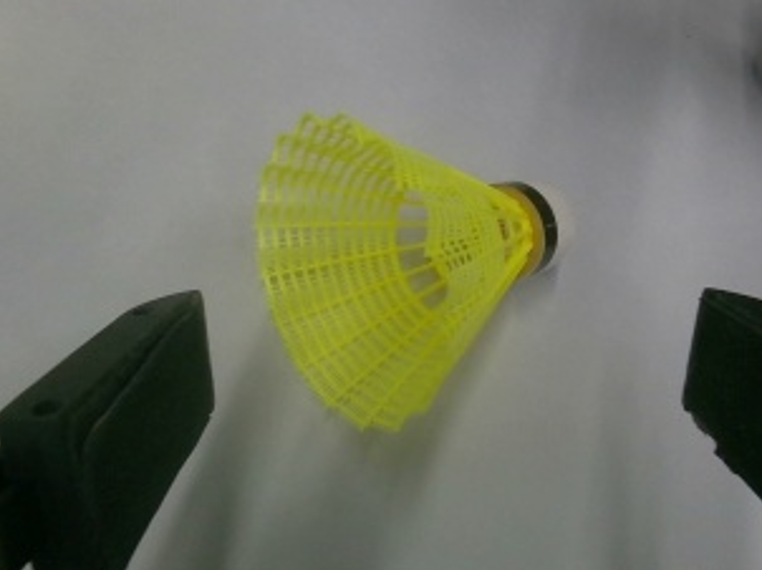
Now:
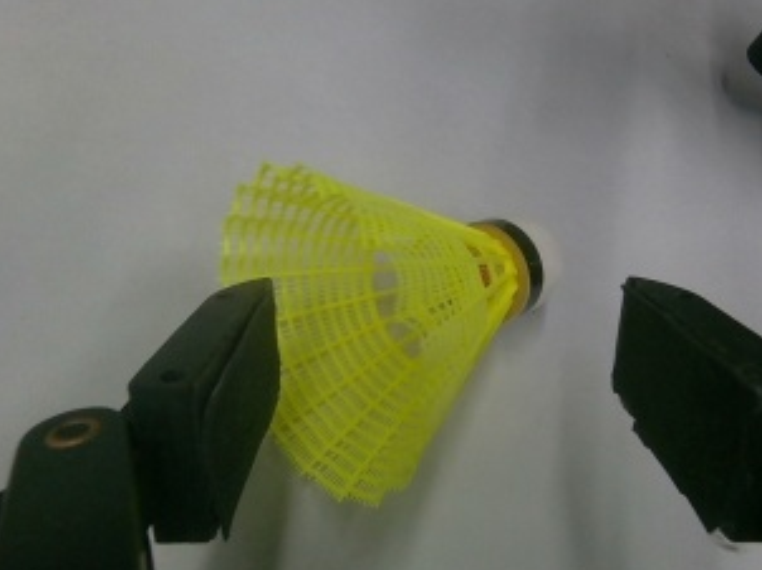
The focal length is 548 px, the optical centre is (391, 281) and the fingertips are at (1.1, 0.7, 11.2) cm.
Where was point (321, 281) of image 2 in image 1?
[349, 233]
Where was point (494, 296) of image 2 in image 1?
[511, 254]
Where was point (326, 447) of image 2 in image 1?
[349, 384]
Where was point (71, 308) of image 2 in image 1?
[115, 250]
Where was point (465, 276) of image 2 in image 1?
[487, 234]
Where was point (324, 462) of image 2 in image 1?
[347, 397]
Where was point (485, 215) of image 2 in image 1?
[508, 178]
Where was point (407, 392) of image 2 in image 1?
[426, 338]
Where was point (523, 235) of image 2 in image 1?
[541, 198]
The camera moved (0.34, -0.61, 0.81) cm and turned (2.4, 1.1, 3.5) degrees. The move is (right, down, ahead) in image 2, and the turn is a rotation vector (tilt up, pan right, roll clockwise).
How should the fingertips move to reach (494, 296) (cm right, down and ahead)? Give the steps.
In image 1: (511, 254)
Lens distortion: small
With the camera's turn undone = (511, 254) rotated by (-2.4, -1.1, -3.5) degrees = (499, 270)
Shift in y = 270 - 296 = -26 px
Pixels from centre = 270 - 281 = -11 px
Depth = (focal length * move down - pixels from centre * move ahead) / shift = (548 * (-0.61) - (-11) * 0.81) / (-26) = (-334.28 - (-8.91)) / (-26) = -325.37 / (-26) = 12.5 cm
Right of the camera = (x - centre x) * depth / focal length = (494 - 391) * 12.5 / 548 = 2.3 cm
Down from the camera = (y - centre y) * depth / focal length = (296 - 281) * 12.5 / 548 = 0.3 cm
From the fingertips = (right, down, depth) - fingertips = (2.3, 0.3, 12.5) - (1.1, 0.7, 11.2) = (1.2, -0.4, 1.3) cm
If I closed now, would that point be between the fingertips? maybe
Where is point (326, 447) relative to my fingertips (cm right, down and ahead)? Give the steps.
In image 1: (349, 384)
Lens distortion: small
With the camera's turn undone = (349, 384) rotated by (-2.4, -1.1, -3.5) degrees = (345, 411)
Shift in y = 411 - 447 = -36 px
Pixels from centre = 411 - 281 = 130 px
Depth = (focal length * move down - pixels from centre * move ahead) / shift = (548 * (-0.61) - 130 * 0.81) / (-36) = (-334.28 - 105.3) / (-36) = -439.58 / (-36) = 12.2 cm
Right of the camera = (x - centre x) * depth / focal length = (326 - 391) * 12.2 / 548 = -1.4 cm
Down from the camera = (y - centre y) * depth / focal length = (447 - 281) * 12.2 / 548 = 3.7 cm
From the fingertips = (right, down, depth) - fingertips = (-1.4, 3.7, 12.2) - (1.1, 0.7, 11.2) = (-2.5, 3.0, 1.0) cm
If I closed now, would that point be between the fingertips? no
